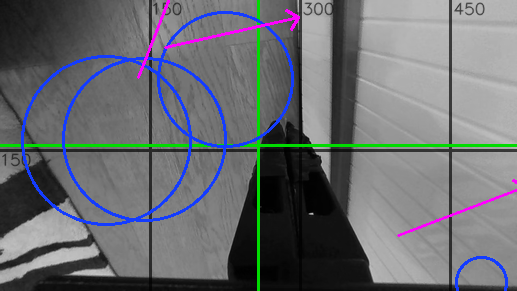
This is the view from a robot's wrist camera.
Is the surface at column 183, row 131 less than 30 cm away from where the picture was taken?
No.
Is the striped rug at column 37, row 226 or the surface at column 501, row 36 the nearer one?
The surface at column 501, row 36.
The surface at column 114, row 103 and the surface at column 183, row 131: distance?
~12.8 cm.
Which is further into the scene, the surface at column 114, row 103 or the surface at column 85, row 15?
The surface at column 114, row 103.
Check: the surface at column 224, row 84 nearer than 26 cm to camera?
No.
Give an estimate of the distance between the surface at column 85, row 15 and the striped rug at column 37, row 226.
~43.1 cm.
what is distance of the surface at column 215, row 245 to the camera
~66.9 cm.
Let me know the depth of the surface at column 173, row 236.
~62.7 cm.
